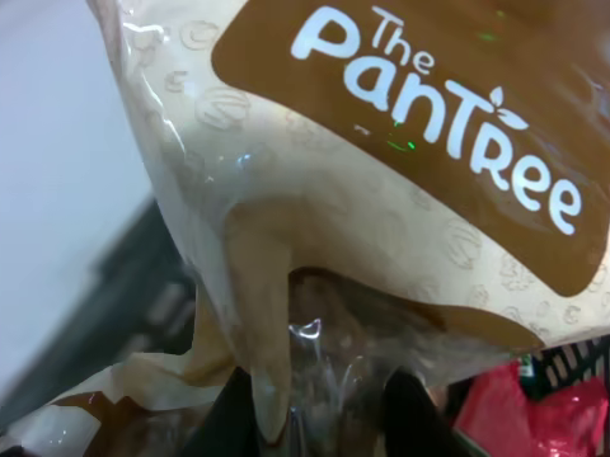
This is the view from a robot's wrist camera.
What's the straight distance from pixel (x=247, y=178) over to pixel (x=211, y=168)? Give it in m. About 0.008 m apart.
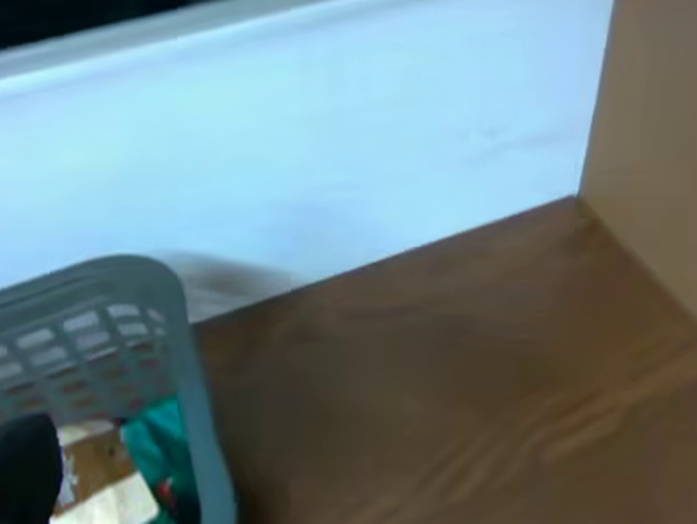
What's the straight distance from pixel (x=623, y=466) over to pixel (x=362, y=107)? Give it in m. About 0.479 m apart.
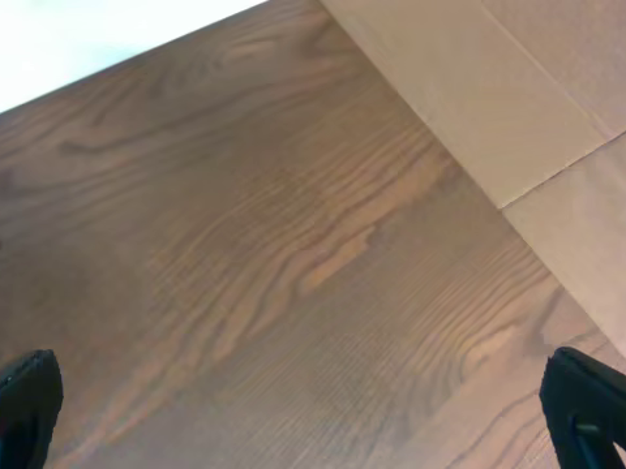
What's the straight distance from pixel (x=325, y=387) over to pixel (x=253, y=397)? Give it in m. About 0.073 m apart.
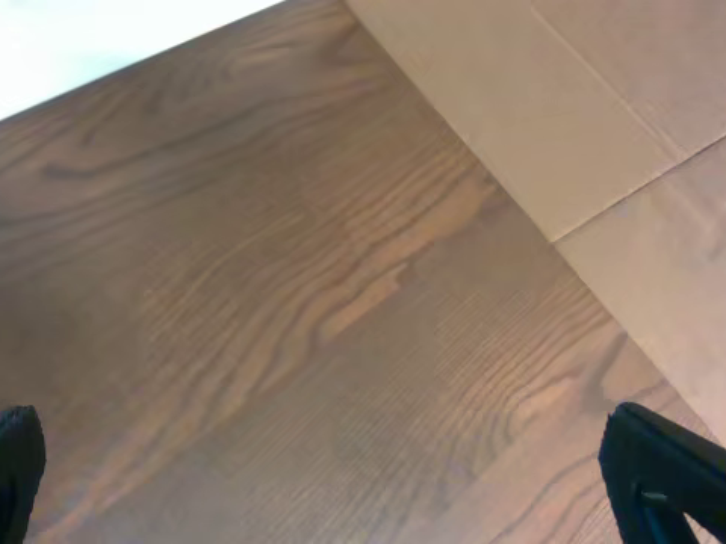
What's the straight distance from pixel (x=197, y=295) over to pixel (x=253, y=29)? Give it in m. About 0.317 m apart.
